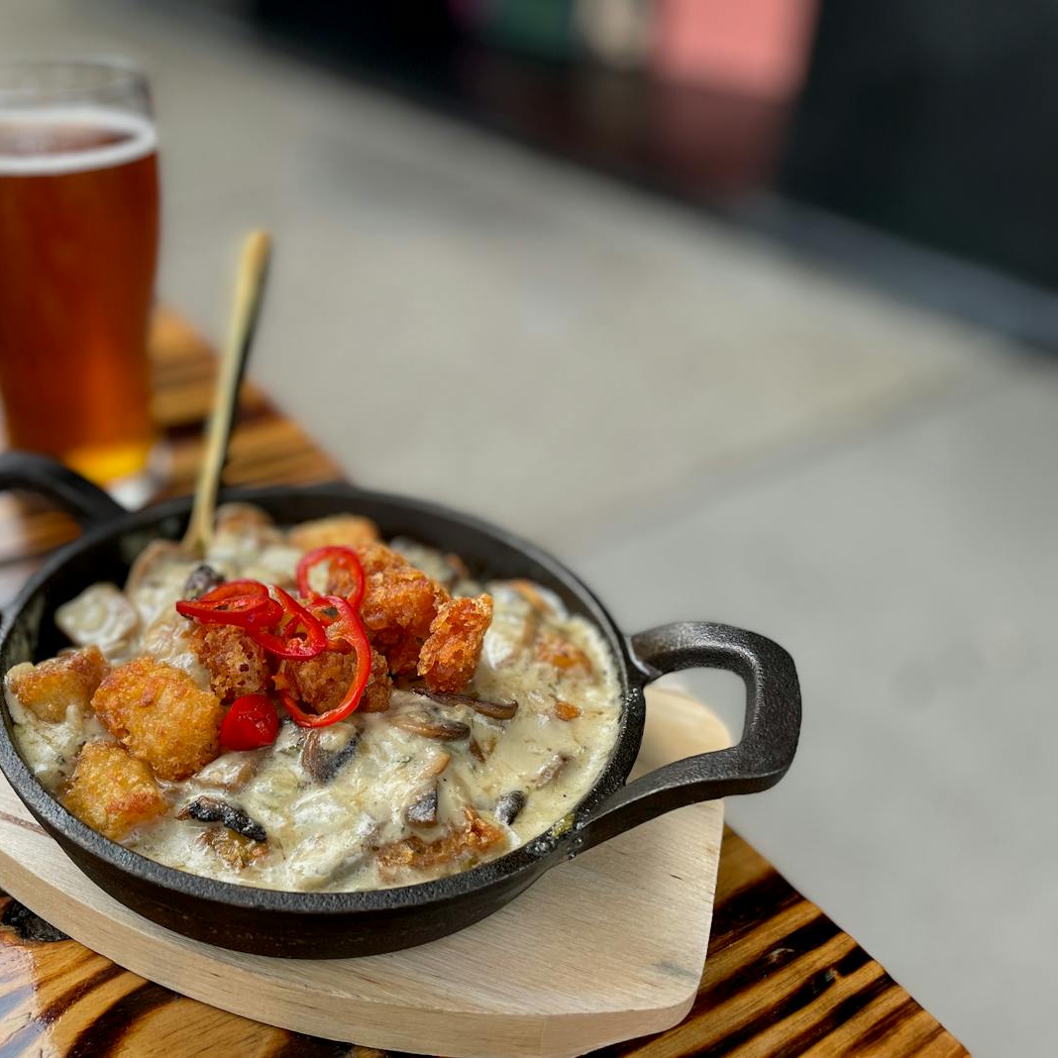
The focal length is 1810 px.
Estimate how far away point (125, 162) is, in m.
0.607
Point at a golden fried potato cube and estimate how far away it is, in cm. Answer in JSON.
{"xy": [161, 717], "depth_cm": 46.9}
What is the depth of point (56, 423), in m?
0.658
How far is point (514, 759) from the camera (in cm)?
47.5
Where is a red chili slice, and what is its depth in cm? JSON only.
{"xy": [359, 675], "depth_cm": 47.0}
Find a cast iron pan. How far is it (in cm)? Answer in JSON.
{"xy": [384, 904], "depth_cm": 42.0}
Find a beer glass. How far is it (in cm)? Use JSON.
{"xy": [51, 243], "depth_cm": 61.0}
